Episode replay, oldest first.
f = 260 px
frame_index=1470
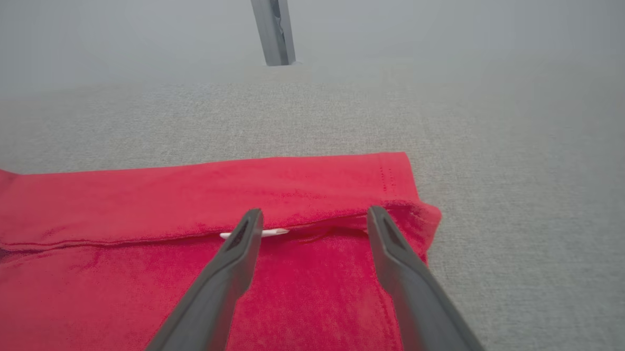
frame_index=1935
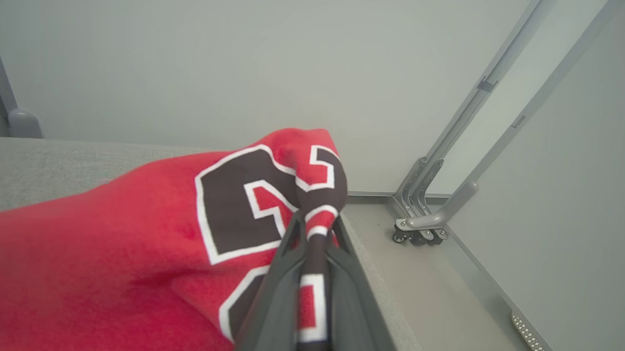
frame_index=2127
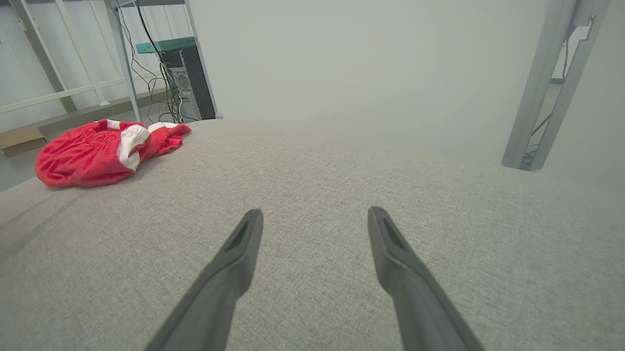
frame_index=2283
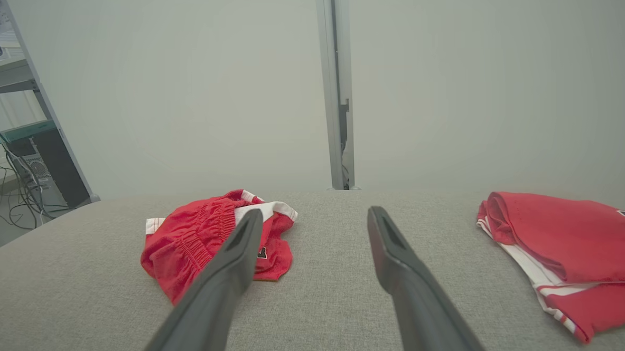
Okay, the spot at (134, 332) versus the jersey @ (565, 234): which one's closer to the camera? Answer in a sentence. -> In the comparison between the spot at (134, 332) and the jersey @ (565, 234), the closer to the camera is the spot at (134, 332).
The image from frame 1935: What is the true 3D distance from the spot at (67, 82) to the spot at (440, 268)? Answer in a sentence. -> Measured point to point, the spot at (67, 82) and the spot at (440, 268) are 95.5 cm apart.
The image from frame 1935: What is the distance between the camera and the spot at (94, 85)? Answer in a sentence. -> In camera coordinates, the spot at (94, 85) has a depth of 44.0 cm.
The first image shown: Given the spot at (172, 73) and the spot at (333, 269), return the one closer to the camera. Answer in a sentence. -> Comparing how far the spot at (172, 73) and the spot at (333, 269) are from the camera, the nearer is the spot at (333, 269).
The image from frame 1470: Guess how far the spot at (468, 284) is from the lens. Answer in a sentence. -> Judging by eye, the spot at (468, 284) is 12.3 cm from the camera.
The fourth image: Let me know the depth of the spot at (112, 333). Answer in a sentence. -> The scene depth at the spot at (112, 333) is 23.0 cm.
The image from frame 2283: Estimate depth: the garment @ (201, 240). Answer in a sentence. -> From where the picture was taken, the garment @ (201, 240) is about 25.0 cm away.
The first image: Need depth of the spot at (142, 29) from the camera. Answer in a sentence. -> The spot at (142, 29) has a depth from the camera of 57.4 cm.
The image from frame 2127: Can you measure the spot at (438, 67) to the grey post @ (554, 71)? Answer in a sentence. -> In the real scene, the spot at (438, 67) and the grey post @ (554, 71) are separated by 18.4 cm, point to point.
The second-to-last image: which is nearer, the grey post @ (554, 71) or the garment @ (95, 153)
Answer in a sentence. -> Of the grey post @ (554, 71) and the garment @ (95, 153), the one in front from the camera's view is the garment.
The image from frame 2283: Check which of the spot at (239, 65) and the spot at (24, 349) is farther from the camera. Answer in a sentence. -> Out of the spot at (239, 65) and the spot at (24, 349), the one further from the camera is the spot at (239, 65).
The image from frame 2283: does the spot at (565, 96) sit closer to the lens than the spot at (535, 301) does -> No
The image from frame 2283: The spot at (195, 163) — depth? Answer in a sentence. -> The camera is separated from the spot at (195, 163) by 85.9 cm.
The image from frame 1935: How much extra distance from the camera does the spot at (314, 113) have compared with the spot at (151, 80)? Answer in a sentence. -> The spot at (314, 113) sits deeper in the scene than the spot at (151, 80), by 14.2 cm.
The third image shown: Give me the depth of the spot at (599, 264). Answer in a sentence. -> Measured from the camera, the spot at (599, 264) is 14.1 cm away.
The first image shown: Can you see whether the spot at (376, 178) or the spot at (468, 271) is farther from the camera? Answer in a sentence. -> Looking at the spot at (376, 178) and the spot at (468, 271), the one further back is the spot at (376, 178).
